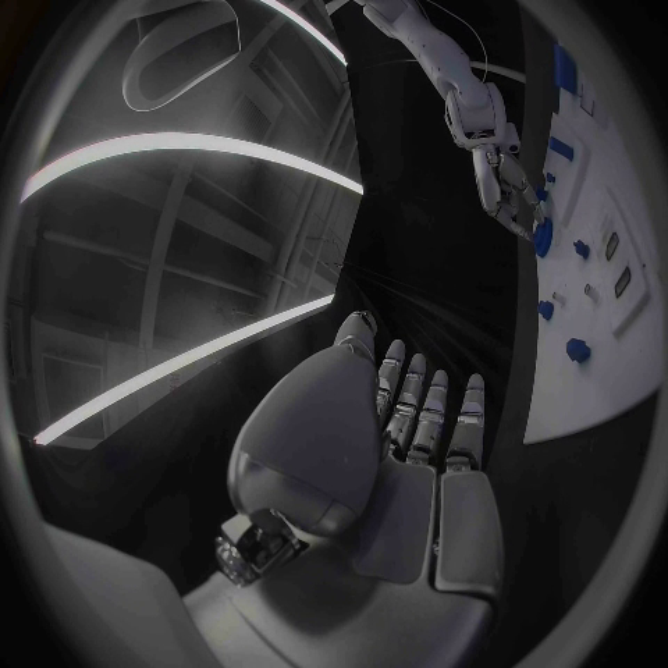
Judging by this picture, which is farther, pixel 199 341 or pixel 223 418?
pixel 199 341

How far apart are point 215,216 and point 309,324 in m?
1.482

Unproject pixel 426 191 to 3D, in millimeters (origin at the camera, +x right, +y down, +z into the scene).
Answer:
(620, -801, 1104)

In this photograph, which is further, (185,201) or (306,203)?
(306,203)

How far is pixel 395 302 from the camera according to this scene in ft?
3.890

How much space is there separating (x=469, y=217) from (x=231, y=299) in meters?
2.547

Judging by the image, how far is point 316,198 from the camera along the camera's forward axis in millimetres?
2570

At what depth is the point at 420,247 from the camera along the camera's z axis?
116.0cm

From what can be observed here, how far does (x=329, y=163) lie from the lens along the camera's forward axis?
98.04 inches

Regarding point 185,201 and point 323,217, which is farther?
point 323,217

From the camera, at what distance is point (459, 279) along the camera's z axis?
98.1 cm

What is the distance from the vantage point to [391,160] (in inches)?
44.97

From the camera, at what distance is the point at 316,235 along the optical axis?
9.521ft

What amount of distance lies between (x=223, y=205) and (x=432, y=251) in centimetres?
214.3

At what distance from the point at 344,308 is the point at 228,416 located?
0.925 meters

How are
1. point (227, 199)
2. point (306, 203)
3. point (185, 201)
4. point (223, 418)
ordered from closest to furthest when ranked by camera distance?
point (223, 418) → point (185, 201) → point (227, 199) → point (306, 203)

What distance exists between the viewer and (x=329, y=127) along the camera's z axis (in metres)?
2.392

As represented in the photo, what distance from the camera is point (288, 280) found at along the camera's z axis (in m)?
2.620

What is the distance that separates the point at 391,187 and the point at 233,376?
1.485 metres

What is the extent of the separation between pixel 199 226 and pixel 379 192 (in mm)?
1723

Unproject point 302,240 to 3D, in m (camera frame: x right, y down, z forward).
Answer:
(-0.501, -1.098, 2.613)

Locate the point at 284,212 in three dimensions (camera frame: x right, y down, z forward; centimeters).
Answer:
(-76.2, -142.1, 249.2)

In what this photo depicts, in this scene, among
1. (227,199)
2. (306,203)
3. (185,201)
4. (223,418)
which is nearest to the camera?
(223,418)
